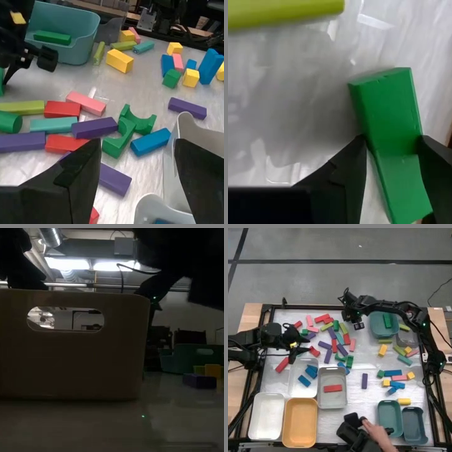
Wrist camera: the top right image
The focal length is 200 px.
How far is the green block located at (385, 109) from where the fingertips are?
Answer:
1.0 inches.
